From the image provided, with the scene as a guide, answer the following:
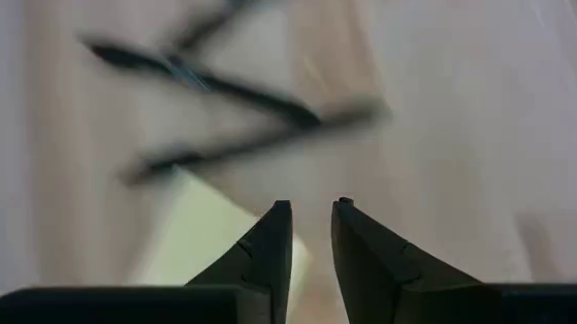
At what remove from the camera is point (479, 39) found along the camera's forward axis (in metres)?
0.173

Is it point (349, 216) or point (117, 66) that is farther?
point (117, 66)

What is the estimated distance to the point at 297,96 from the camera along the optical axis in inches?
7.27

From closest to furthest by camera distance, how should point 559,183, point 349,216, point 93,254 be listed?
point 349,216 → point 559,183 → point 93,254

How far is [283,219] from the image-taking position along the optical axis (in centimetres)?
8.9

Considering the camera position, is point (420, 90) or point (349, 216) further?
point (420, 90)

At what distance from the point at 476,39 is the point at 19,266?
291 millimetres

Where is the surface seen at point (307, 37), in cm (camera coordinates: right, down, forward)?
(1.0, -7.0, 18.8)

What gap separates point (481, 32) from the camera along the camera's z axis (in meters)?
0.173

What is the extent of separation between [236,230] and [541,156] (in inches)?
6.14

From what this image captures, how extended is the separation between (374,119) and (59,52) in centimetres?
20.3

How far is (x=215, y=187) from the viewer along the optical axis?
7.30 inches

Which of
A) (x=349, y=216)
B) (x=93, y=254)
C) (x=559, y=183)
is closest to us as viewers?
(x=349, y=216)

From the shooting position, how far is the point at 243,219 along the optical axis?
181mm

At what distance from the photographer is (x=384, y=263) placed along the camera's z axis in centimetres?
6.6

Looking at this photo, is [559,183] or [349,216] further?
[559,183]

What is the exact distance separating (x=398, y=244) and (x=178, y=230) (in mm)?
142

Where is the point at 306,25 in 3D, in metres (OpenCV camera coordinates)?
(0.010, -0.077, 0.189)

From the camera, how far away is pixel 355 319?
0.272 feet

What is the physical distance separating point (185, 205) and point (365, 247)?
0.135 metres

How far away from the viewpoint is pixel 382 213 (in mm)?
170

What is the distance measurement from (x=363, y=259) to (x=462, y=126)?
0.124 metres

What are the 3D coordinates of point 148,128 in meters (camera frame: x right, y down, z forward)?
(-0.083, -0.020, 0.197)
